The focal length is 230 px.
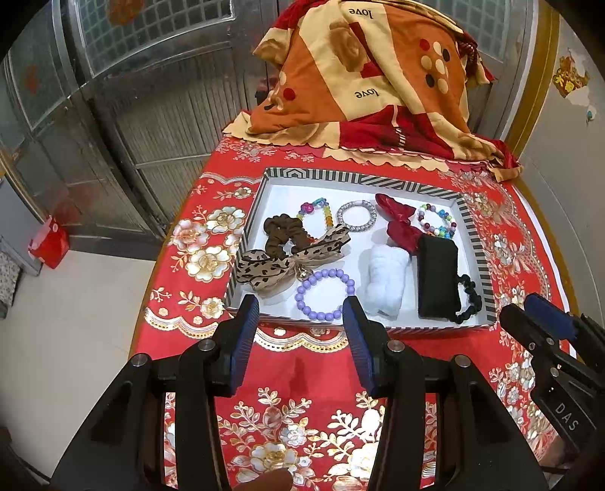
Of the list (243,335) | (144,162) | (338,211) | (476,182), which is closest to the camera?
(243,335)

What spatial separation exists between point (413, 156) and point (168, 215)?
48.78 inches

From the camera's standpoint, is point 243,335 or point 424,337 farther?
point 424,337

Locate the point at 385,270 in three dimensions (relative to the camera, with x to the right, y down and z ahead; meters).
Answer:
(0.094, 0.025, 0.244)

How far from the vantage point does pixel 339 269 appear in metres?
0.283

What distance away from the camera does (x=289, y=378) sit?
0.724ft

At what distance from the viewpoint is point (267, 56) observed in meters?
0.458

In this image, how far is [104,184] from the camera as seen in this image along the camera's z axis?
0.860 meters

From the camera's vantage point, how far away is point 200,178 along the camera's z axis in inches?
15.01

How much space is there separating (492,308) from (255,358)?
0.980ft

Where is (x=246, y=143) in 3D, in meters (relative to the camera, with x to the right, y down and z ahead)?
(-0.117, -0.227, 0.466)

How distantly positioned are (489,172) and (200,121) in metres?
0.921

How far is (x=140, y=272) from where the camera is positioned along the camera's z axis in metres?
1.216

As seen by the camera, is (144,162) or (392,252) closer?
(392,252)

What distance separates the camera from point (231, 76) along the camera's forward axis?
0.562 m

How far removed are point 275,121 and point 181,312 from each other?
43.1 centimetres

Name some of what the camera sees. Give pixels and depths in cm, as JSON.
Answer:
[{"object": "red floral tablecloth", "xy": [302, 408], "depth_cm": 20.2}, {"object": "red satin bow", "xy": [401, 223], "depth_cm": 29.5}, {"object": "striped tray", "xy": [477, 242], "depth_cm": 27.2}, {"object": "leopard-print bow", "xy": [280, 264], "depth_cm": 26.5}, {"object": "black scrunchie", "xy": [473, 299], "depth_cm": 24.5}, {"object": "brown scrunchie", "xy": [282, 232], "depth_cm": 29.9}]

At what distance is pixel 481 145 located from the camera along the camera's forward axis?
1.314 feet
